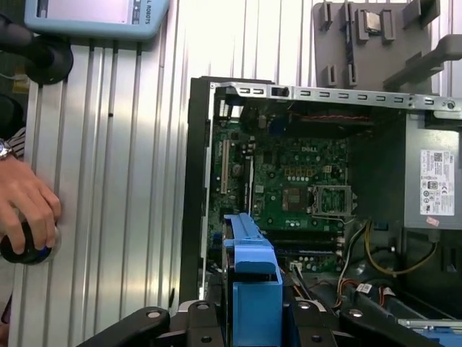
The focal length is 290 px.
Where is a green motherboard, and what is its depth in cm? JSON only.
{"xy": [268, 176], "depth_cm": 47.1}
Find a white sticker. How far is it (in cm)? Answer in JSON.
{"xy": [437, 163], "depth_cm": 34.0}
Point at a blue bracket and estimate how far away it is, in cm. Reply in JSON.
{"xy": [257, 300], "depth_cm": 12.1}
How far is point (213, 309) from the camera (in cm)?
11.1
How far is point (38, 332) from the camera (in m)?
0.455
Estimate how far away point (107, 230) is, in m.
0.472
